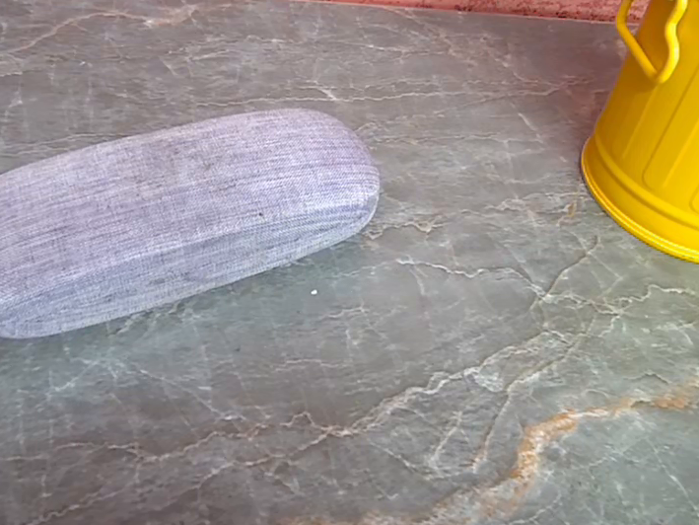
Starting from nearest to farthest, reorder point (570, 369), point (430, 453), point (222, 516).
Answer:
point (222, 516), point (430, 453), point (570, 369)

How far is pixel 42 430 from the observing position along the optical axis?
0.21 metres

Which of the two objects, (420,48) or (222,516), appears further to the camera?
(420,48)

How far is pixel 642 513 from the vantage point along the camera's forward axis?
0.726 feet

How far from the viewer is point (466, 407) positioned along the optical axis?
0.24 metres

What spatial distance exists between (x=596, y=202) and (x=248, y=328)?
169 millimetres

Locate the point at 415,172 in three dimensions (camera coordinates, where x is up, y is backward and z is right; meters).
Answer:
(0.040, -0.309, 0.029)

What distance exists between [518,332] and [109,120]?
20.3cm

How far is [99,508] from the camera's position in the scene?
0.20 m

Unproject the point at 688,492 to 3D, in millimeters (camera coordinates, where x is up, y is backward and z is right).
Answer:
(-66, -227, 106)

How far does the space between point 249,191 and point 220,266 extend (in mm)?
27

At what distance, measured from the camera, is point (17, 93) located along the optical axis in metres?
0.31

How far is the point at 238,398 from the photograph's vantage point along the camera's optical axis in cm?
22.6

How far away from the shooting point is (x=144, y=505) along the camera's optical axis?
20.0 centimetres

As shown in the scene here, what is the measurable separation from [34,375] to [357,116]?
186 millimetres

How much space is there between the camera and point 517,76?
0.37m

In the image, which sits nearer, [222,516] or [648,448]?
[222,516]

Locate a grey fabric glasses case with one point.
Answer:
(165, 215)
